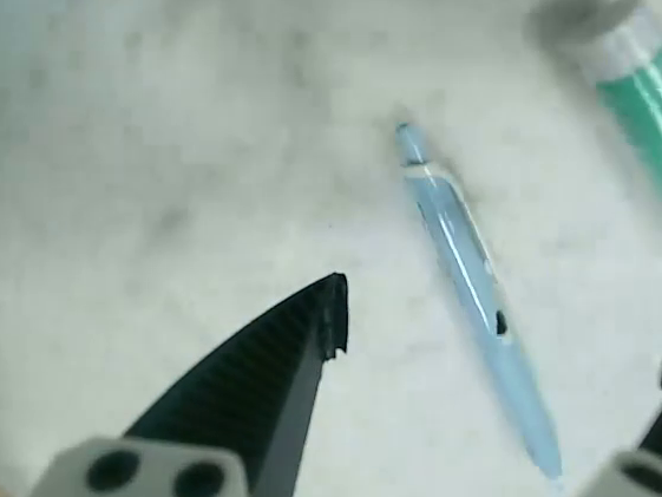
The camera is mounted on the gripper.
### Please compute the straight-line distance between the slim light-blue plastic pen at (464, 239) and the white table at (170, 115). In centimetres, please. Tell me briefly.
9.7 centimetres or so.

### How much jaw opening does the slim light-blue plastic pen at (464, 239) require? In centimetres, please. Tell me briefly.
Approximately 1.3 centimetres.

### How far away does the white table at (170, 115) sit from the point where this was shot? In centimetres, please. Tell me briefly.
15.5 centimetres or so.

